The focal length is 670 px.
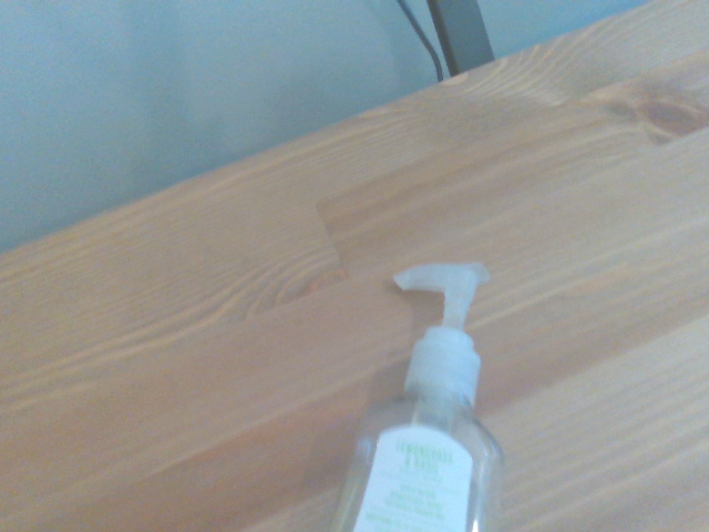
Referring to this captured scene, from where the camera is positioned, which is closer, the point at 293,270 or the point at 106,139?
the point at 293,270

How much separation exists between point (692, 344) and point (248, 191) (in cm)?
21.3

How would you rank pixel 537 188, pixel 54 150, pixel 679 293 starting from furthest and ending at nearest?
pixel 54 150 → pixel 537 188 → pixel 679 293

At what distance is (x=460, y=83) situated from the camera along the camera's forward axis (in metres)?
0.360

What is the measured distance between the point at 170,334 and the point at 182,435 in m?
0.048

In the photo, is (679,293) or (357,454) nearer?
(357,454)

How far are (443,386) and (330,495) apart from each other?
62 millimetres

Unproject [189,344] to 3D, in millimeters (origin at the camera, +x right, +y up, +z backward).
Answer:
(-72, -32, -300)

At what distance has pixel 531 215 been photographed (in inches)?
12.40

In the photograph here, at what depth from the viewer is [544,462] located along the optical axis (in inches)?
10.22

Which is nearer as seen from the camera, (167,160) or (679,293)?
(679,293)

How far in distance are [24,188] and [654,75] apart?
0.604m

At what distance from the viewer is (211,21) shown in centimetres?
62.6

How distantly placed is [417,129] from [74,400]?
0.684ft

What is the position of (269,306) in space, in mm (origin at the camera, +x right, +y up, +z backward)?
(-37, -15, -305)

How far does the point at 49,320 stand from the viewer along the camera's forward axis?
313 mm

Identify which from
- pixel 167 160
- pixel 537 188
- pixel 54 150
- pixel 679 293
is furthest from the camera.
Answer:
pixel 167 160

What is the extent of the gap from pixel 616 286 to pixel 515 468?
0.093 metres

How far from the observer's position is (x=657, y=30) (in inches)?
14.43

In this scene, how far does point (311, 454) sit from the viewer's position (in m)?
0.270

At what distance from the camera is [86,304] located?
0.315m

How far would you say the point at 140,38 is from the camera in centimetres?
61.2

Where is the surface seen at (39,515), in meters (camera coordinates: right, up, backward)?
(-0.124, -0.097, -0.269)
